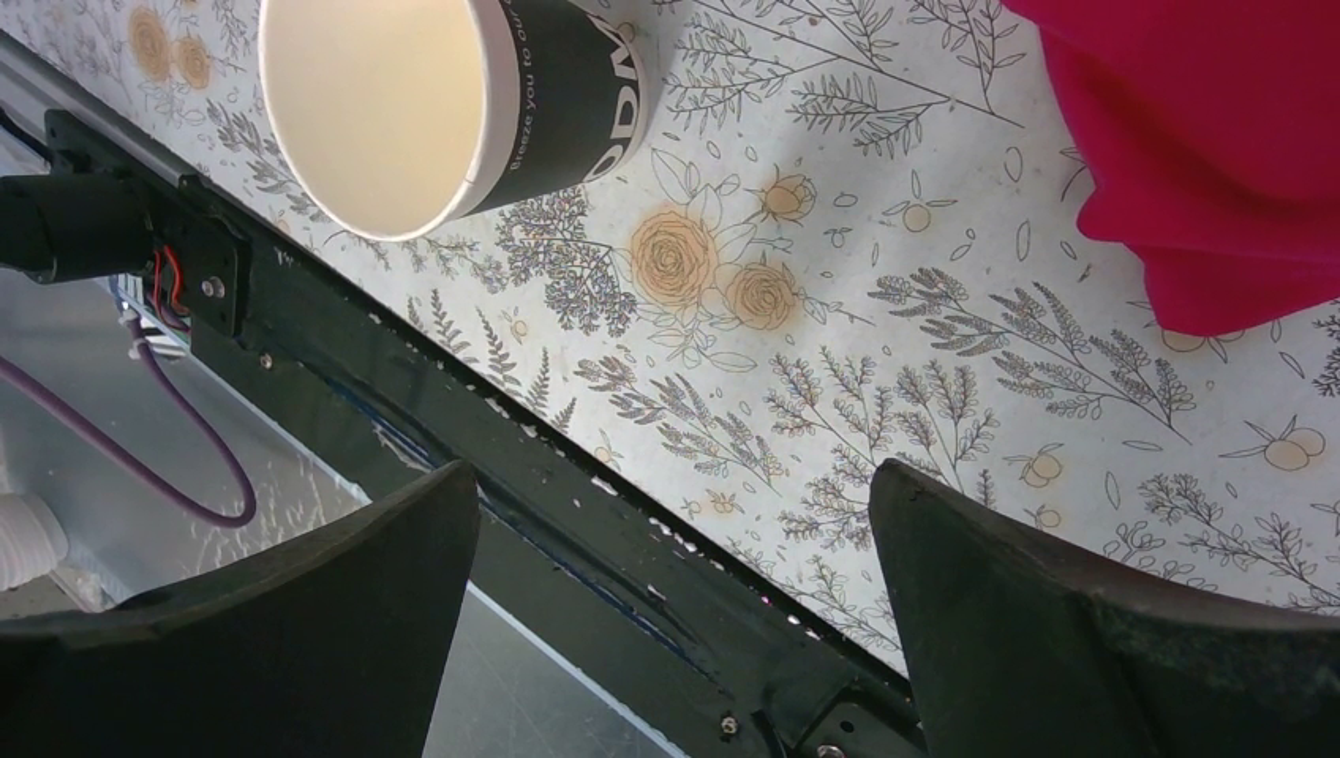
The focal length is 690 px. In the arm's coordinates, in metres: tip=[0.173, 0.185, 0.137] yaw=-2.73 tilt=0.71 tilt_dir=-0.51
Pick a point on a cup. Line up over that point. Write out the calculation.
Cup: at (454, 106)
Going straight down, the gripper lands at: (839, 333)
Error right in the image ≈ -0.079 m
Error up in the image ≈ 0.078 m
Image right, in the arm's axes = (cos(yaw), sin(yaw)) = (cos(-2.73), sin(-2.73)) = (-0.916, -0.400)
Image up, in the arm's axes = (-sin(yaw), cos(yaw)) = (0.400, -0.916)
Move = error right * image right + error up * image up = -0.079 * (-0.916, -0.400) + 0.078 * (0.400, -0.916) = (0.104, -0.040) m
Goal = tip + move = (0.173, 0.185) + (0.104, -0.040) = (0.277, 0.145) m
Length of the move = sqrt(0.104^2 + (-0.040)^2) = 0.111 m
Already lined up (within 0.02 m)? 0.111 >= 0.02, so no
